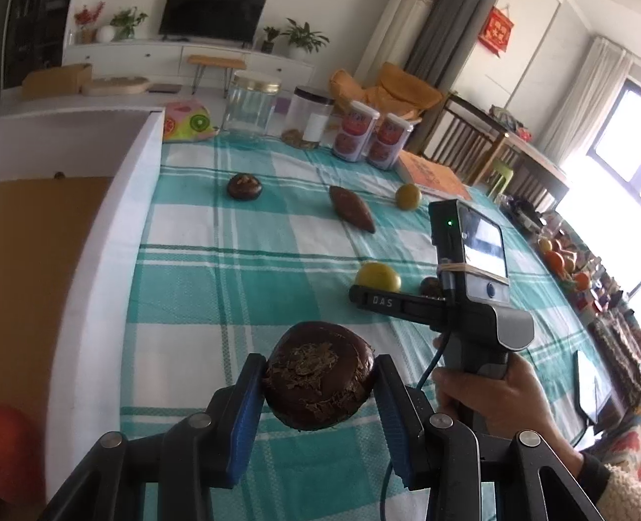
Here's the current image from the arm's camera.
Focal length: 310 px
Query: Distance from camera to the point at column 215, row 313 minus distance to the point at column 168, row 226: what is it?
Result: -0.2 feet
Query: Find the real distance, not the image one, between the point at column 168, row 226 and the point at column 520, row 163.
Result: 12.0 feet
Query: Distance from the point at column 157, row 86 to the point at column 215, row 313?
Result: 8.6 feet
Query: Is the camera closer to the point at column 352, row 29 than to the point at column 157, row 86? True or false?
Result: false
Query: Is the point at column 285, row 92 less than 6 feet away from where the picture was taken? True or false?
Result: false
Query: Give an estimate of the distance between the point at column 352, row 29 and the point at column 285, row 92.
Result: 3.1 feet
